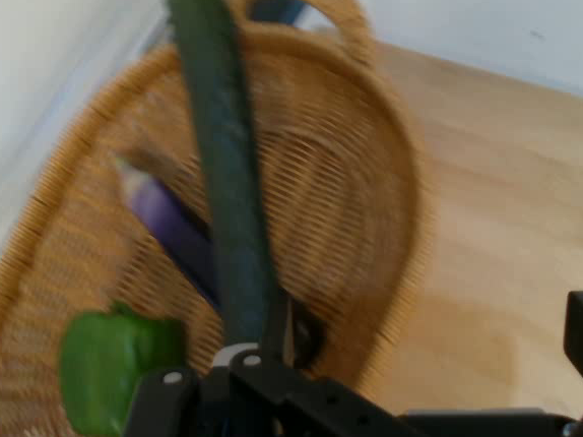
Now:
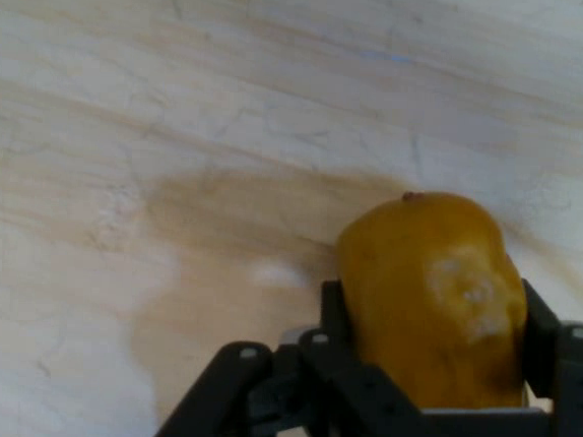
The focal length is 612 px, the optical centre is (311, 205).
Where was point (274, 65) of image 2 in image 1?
out of view
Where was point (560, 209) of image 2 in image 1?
out of view
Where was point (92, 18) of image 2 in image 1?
out of view
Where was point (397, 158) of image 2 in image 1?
out of view
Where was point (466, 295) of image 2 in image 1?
out of view
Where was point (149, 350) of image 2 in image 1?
out of view
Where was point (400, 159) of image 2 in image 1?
out of view
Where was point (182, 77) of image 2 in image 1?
out of view
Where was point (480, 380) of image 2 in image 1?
out of view
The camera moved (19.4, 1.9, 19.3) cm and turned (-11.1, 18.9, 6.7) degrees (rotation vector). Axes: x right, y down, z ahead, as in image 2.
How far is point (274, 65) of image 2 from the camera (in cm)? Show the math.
Match in image 1: out of view, so can't triangulate
Estimated depth ≈ 22.6 cm
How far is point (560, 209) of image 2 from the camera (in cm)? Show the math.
Match in image 1: out of view, so can't triangulate
Estimated depth ≈ 22.7 cm
